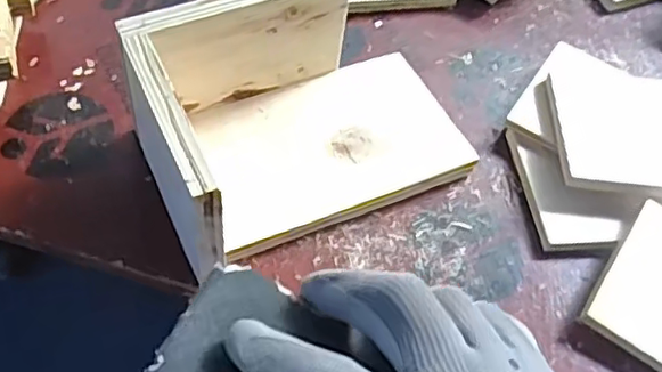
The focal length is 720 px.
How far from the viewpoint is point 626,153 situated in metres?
0.46

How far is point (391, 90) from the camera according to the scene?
1.579 ft

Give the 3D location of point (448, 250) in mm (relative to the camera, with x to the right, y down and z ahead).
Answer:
(70, 39, 439)

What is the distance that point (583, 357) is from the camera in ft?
1.35

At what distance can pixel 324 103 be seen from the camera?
47.1cm

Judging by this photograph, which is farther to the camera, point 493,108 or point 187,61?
point 493,108

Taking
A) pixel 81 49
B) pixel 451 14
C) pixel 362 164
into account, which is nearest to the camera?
pixel 362 164

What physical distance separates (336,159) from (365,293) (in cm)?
18.9

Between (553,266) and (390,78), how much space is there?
0.16 m

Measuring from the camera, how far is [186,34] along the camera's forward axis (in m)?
0.40

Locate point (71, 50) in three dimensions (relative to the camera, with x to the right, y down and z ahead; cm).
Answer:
(-18.3, -9.5, 49.3)

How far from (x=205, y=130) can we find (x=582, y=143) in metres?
0.24

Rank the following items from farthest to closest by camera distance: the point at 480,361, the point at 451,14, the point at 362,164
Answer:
the point at 451,14, the point at 362,164, the point at 480,361

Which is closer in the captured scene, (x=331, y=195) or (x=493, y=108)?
(x=331, y=195)

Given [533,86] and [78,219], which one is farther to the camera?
[533,86]

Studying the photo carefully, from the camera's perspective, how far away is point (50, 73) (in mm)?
480

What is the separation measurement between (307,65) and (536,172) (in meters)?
0.16

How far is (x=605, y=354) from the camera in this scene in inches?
16.24

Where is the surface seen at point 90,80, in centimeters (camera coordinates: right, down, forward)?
(-16.4, -7.2, 48.0)

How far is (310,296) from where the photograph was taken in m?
0.30

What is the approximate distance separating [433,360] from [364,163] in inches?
8.53

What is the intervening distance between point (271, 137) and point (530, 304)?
18.5 centimetres

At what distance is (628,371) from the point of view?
410 millimetres
